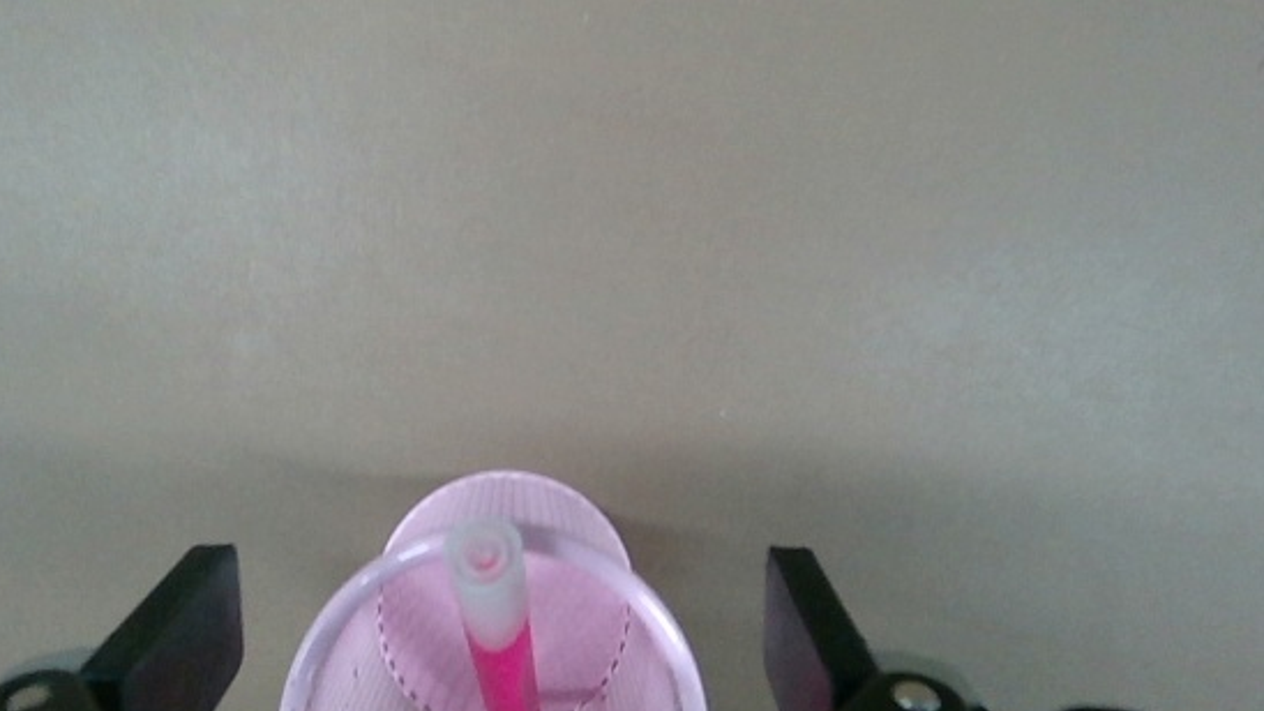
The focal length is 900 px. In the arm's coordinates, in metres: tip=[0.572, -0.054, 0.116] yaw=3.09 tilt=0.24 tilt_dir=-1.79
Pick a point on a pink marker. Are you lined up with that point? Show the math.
Pink marker: at (485, 550)
Spot straight below the gripper: (505, 592)
Gap right in the image ≈ -0.004 m
Gap up in the image ≈ 0.008 m
Image right, in the arm's axes = (cos(yaw), sin(yaw)) = (cos(3.09), sin(3.09)) = (-0.999, 0.052)
Image up, in the arm's axes = (-sin(yaw), cos(yaw)) = (-0.052, -0.999)
Move = gap right · image right + gap up · image up = -0.004 · (-0.999, 0.052) + 0.008 · (-0.052, -0.999) = (0.004, -0.008) m
New position = tip + move = (0.572, -0.054) + (0.004, -0.008) = (0.576, -0.062) m
Length of the move = √(0.004² + (-0.008)²) = 0.009 m
Lined up (within 0.02 m)? 0.009 < 0.02, so yes
